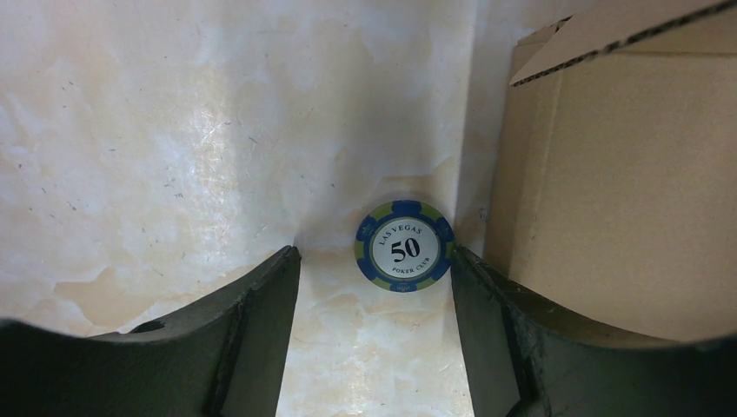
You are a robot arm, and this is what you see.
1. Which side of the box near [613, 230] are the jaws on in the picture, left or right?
left
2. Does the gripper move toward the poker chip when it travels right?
yes
